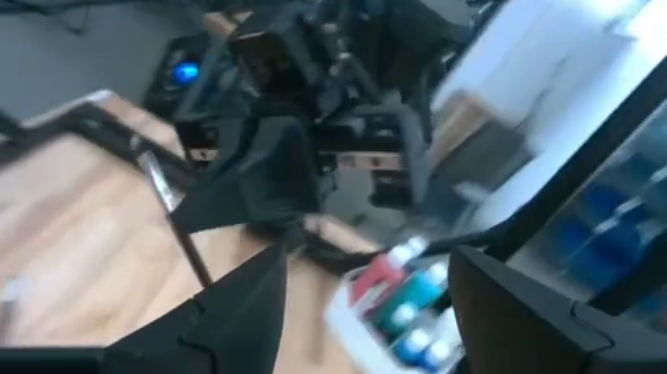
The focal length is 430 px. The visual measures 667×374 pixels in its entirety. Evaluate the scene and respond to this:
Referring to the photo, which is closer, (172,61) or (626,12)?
(172,61)

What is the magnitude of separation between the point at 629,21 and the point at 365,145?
14.061 ft

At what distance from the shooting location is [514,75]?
411.6 cm

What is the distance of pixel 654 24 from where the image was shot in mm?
3371

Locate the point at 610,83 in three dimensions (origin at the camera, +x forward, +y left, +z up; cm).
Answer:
(357.6, -235.6, 87.9)

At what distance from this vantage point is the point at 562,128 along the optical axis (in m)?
3.829

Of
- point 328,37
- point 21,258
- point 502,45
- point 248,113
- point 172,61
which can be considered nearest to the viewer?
point 328,37

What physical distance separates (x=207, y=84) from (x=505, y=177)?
5.988 ft

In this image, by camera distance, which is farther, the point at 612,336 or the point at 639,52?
the point at 639,52

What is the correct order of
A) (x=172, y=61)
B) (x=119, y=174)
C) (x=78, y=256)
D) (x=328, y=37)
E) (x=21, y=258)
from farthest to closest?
1. (x=172, y=61)
2. (x=119, y=174)
3. (x=78, y=256)
4. (x=21, y=258)
5. (x=328, y=37)

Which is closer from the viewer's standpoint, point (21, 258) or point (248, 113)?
point (248, 113)

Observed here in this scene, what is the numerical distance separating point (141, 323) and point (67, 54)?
2.670 m

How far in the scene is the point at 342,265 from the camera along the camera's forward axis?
2.542ft

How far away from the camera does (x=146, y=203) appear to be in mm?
643

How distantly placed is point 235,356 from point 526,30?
4.652 meters

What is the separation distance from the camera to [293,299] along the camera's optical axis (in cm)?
66.4

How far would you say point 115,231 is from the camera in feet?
1.852

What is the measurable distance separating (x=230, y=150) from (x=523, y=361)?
0.211m

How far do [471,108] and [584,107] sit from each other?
103.3 cm

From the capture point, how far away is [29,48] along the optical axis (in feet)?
7.786

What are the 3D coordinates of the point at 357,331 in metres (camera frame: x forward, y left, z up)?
(0.625, -0.036, -0.212)

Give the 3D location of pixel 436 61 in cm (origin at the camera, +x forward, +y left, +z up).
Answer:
(28.0, -6.8, 8.3)

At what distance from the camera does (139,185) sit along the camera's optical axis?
669 mm
